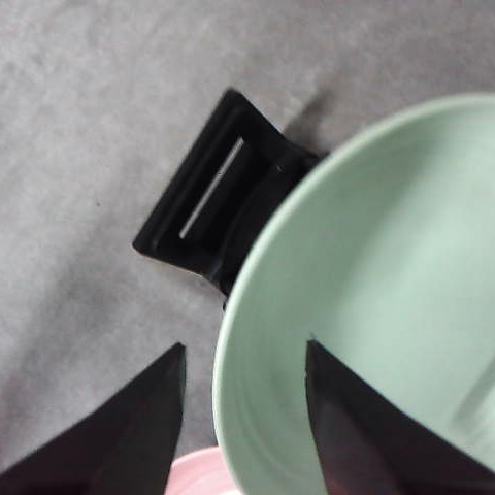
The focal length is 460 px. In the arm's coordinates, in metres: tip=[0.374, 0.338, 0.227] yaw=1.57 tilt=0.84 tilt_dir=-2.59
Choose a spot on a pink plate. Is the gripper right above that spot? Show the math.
Pink plate: pixel (199, 473)
Where the gripper would land: (367, 376)
Offset right in the picture ≈ -0.130 m
Offset up in the picture ≈ -0.057 m
Picture right, in the arm's axes = (cos(yaw), sin(yaw)) = (cos(1.57), sin(1.57)) = (0.001, 1.000)
Picture up, in the arm's axes = (-sin(yaw), cos(yaw)) = (-1.000, 0.001)
Move = offset right * picture right + offset up * picture up = -0.130 * (0.001, 1.000) + (-0.057) * (-1.000, 0.001) = (0.057, -0.130) m
Goal = tip + move = (0.374, 0.338) + (0.057, -0.130) = (0.431, 0.208) m
Length of the move = sqrt(0.057^2 + (-0.130)^2) = 0.142 m
Lined up (within 0.02 m)? 0.142 >= 0.02, so no
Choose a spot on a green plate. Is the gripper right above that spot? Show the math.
Green plate: pixel (415, 255)
Where the gripper would land: (367, 376)
Offset right in the picture ≈ 0.030 m
Offset up in the picture ≈ 0.051 m
Picture right, in the arm's axes = (cos(yaw), sin(yaw)) = (cos(1.57), sin(1.57)) = (0.001, 1.000)
Picture up, in the arm's axes = (-sin(yaw), cos(yaw)) = (-1.000, 0.001)
Move = offset right * picture right + offset up * picture up = 0.030 * (0.001, 1.000) + 0.051 * (-1.000, 0.001) = (-0.051, 0.030) m
Goal = tip + move = (0.374, 0.338) + (-0.051, 0.030) = (0.323, 0.368) m
Length of the move = sqrt((-0.051)^2 + 0.030^2) = 0.059 m
Lined up (within 0.02 m)? 0.059 >= 0.02, so no
